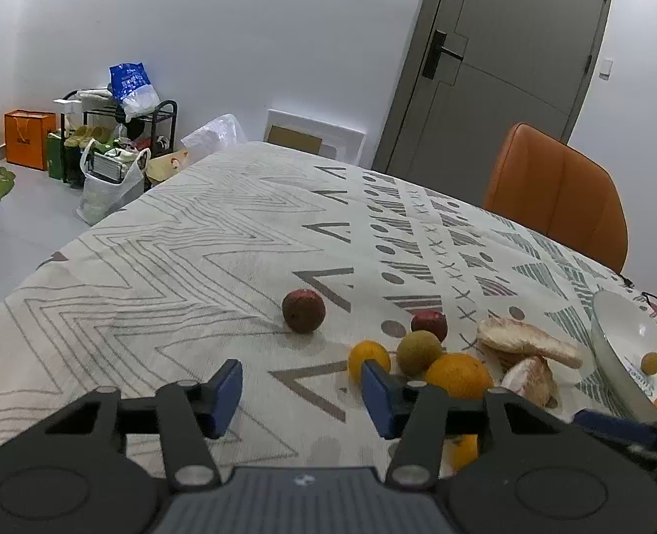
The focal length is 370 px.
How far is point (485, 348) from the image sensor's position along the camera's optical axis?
0.838 feet

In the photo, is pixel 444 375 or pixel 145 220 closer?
pixel 444 375

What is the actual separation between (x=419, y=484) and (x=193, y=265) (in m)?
0.215

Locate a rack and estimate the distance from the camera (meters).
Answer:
(165, 116), 1.561 meters

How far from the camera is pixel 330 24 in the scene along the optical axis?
138.0 centimetres

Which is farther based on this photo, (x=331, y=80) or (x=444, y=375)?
(x=331, y=80)

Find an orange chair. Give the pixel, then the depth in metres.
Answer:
(555,196), 0.755 metres

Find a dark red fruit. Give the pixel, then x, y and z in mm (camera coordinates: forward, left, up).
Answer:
[303,310], at (212, 14, -25)

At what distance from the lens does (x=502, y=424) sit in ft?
0.244

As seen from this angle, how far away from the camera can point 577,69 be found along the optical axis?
51.27 inches

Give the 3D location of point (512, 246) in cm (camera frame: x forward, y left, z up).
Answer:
(42.8, -23.4, 2.7)

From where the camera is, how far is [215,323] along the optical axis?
202 mm

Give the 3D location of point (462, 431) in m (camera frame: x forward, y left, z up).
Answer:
(0.092, -0.038, -0.045)

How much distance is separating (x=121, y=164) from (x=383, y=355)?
5.063 ft

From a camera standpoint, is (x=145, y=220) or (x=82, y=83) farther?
(x=82, y=83)

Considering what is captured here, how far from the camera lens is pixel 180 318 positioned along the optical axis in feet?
0.649

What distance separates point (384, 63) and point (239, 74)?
0.667 m

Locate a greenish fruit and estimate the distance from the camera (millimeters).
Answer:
(419, 351), 207 millimeters

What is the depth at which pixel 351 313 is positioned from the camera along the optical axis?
0.802ft

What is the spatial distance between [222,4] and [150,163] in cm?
82.9

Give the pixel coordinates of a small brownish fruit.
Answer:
(651,361)

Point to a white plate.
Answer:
(615, 345)

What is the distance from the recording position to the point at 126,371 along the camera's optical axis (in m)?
0.158
